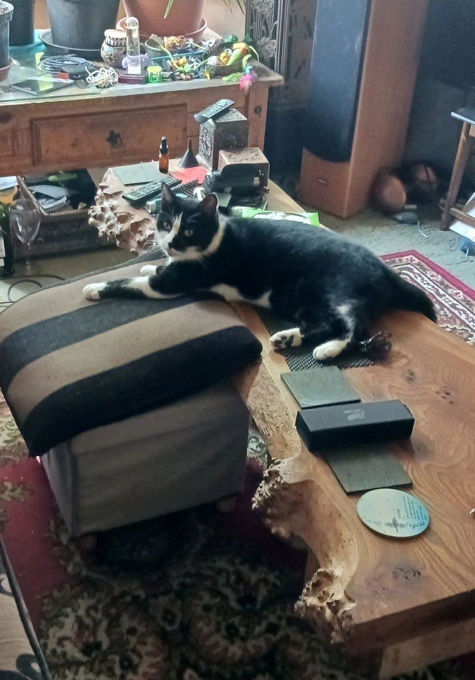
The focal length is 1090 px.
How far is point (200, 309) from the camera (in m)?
1.702
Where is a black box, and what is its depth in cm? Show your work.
Location: (354, 424)
Opposite edges: (297, 428), (413, 418)
Apparent size = √((413 − 297)² + (428 − 418)²) = 116 px
Actual size ≈ 15.5 cm
Distance = focal length × actual size ÷ apparent size = 1090 × 15.5 ÷ 116 = 145.6 cm
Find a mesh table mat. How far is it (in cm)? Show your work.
Location: (305, 351)
Opposite edges: (257, 313), (372, 364)
Apparent size = √((372 − 257)² + (364 − 313)²) = 126 px
Actual size ≈ 18.8 cm
Distance = focal length × actual size ÷ apparent size = 1090 × 18.8 ÷ 126 = 162.6 cm
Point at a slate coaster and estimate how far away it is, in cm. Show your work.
Location: (366, 467)
Opposite edges: (326, 459), (408, 475)
Apparent size = √((408 − 326)² + (475 − 459)²) = 84 px
Actual size ≈ 10.9 cm
Distance = focal length × actual size ÷ apparent size = 1090 × 10.9 ÷ 84 = 141.4 cm
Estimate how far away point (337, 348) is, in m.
1.625
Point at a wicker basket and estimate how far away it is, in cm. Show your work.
Location: (60, 231)
Opposite edges: (22, 194), (114, 246)
Apparent size = √((114 − 22)² + (246 − 194)²) = 106 px
Actual size ≈ 24.3 cm
Distance = focal length × actual size ÷ apparent size = 1090 × 24.3 ÷ 106 = 249.9 cm
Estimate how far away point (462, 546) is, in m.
1.333
